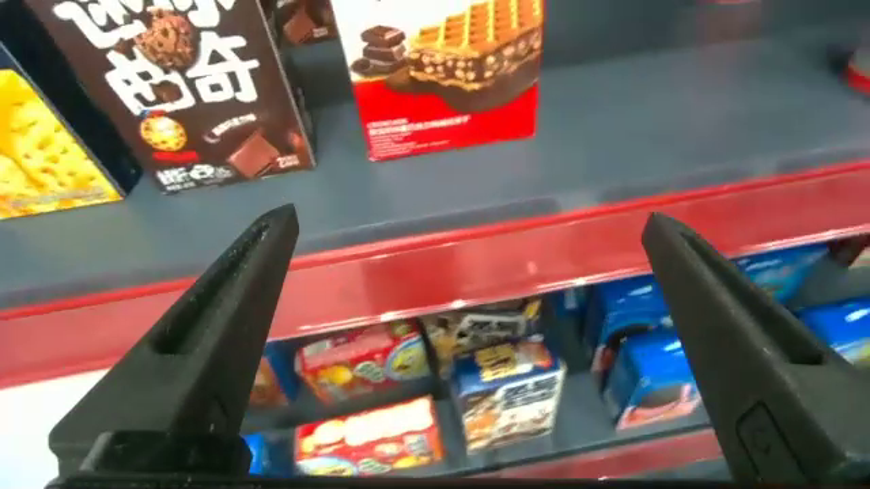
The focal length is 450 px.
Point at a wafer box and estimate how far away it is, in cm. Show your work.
Location: (442, 56)
Endpoints: (351, 80), (537, 80)
Apparent size = 537 − 351 = 186 px
Physical size ≈ 9.7 cm
Distance from the camera = focal length × physical size / apparent size = 450 × 9.7 / 186 = 23.5 cm
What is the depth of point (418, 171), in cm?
25.2
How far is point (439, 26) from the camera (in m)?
0.21
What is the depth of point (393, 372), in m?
0.54
